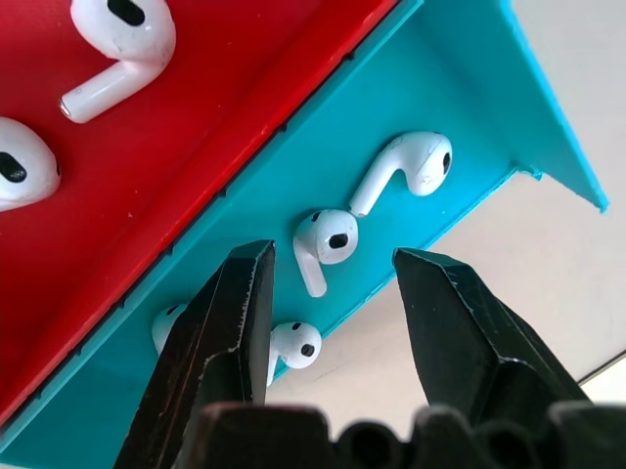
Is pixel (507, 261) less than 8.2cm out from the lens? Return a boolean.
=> false
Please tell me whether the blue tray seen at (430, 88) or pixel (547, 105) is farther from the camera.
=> the blue tray seen at (430, 88)
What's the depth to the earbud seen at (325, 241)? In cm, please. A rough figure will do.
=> 11cm
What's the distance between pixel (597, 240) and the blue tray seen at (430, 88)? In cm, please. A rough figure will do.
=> 10cm
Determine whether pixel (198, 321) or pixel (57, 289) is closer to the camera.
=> pixel (198, 321)
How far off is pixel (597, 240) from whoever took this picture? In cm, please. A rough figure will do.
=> 15cm
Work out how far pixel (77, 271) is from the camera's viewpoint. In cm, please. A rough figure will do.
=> 10cm
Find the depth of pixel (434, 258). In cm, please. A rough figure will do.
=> 10cm
